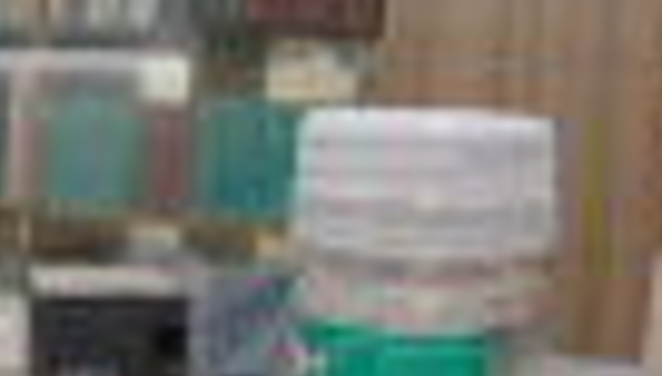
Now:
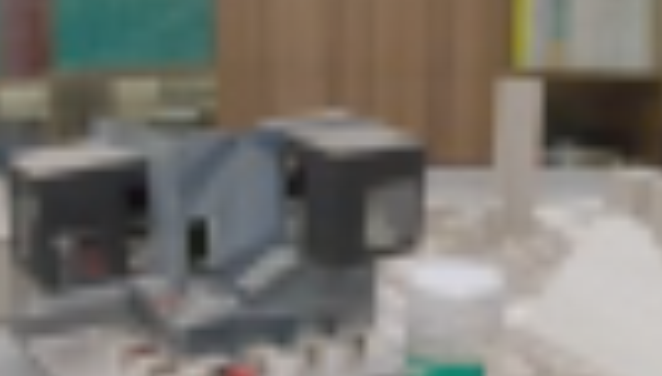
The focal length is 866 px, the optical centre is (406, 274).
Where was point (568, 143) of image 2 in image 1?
out of view
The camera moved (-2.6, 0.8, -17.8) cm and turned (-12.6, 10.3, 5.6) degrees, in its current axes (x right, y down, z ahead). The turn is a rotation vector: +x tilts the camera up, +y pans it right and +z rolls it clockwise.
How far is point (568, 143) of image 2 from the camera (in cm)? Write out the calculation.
Match in image 1: out of view, so can't triangulate
Depth ≈ 253.4 cm
